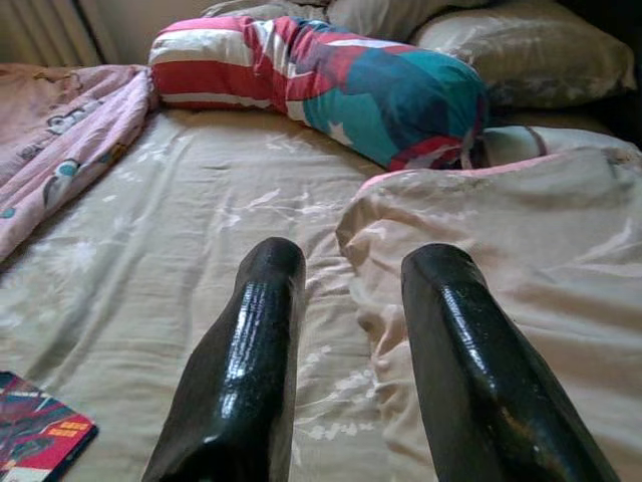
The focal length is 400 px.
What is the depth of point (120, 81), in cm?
109.9
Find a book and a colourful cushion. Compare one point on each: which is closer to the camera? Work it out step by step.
Book: pixel (45, 436), depth ≈ 41.5 cm
Colourful cushion: pixel (404, 104), depth ≈ 62.7 cm
Compare the depths: 41.5 < 62.7
Closer to the camera: book
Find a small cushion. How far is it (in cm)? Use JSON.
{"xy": [538, 55], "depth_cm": 76.4}
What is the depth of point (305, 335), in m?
0.509
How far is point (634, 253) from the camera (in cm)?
40.5
